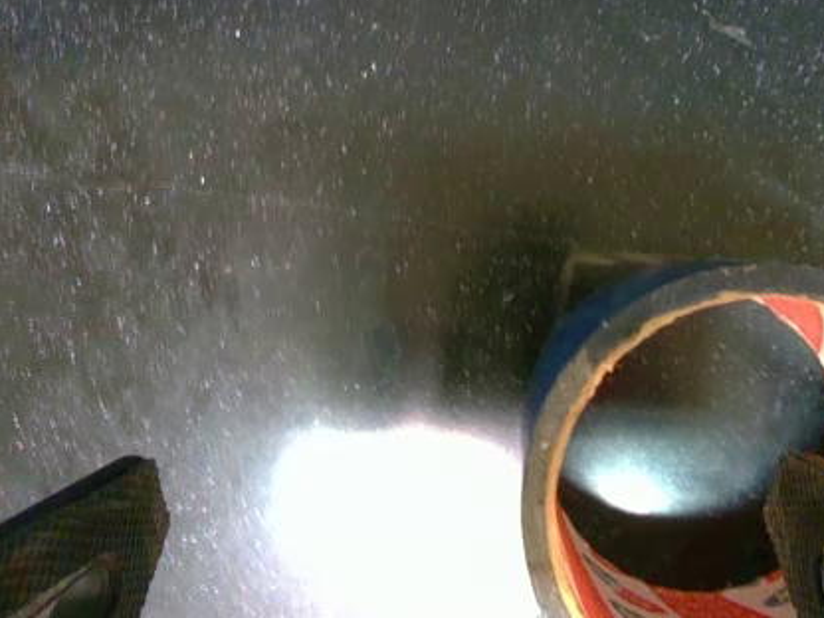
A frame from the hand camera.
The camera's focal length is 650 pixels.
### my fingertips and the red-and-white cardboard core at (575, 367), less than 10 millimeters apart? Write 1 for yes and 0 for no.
0

